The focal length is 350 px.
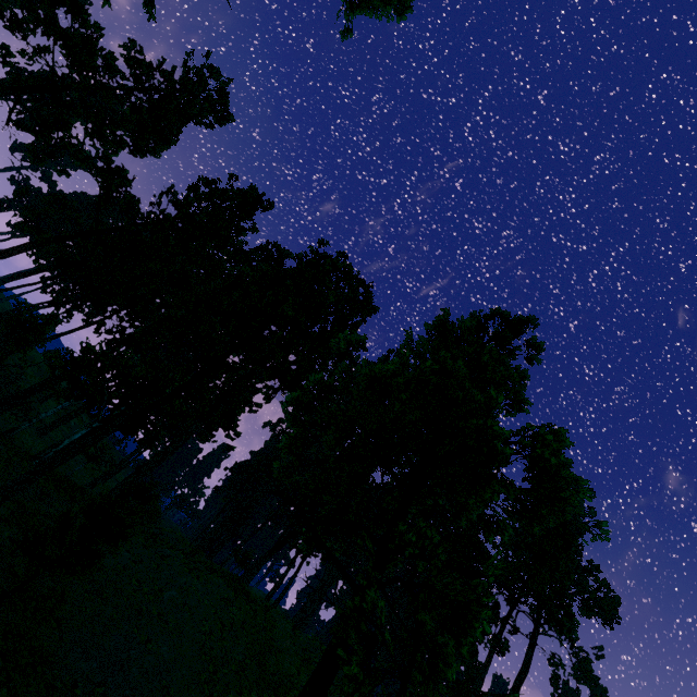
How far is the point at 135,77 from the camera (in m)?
33.1

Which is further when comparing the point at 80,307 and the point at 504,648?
the point at 80,307

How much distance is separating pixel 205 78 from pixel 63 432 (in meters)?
56.2

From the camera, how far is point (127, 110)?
97.7ft

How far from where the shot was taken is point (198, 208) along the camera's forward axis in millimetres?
30188

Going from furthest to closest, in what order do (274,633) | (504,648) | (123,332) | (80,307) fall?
(80,307) > (123,332) > (504,648) > (274,633)

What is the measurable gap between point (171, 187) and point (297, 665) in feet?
124

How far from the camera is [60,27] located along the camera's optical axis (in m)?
25.1

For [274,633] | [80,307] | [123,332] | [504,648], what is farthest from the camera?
[80,307]

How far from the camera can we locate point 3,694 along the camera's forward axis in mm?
11531

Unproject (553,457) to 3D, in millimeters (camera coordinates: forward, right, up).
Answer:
(8117, 4782, -2549)

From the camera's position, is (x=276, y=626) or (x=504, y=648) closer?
(x=276, y=626)

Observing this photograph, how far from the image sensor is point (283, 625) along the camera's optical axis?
28016 mm

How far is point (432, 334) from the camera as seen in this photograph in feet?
46.8

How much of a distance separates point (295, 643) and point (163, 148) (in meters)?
45.3

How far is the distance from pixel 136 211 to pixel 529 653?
8282 centimetres

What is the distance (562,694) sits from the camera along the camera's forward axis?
7575 centimetres

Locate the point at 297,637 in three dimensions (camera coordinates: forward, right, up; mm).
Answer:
(28203, -4098, -23400)

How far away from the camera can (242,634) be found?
72.7 ft

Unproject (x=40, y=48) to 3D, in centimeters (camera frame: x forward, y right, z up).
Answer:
(2816, -2486, 2424)

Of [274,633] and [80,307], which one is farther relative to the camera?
[80,307]

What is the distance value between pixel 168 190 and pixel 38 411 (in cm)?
3994

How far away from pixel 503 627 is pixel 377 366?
151ft
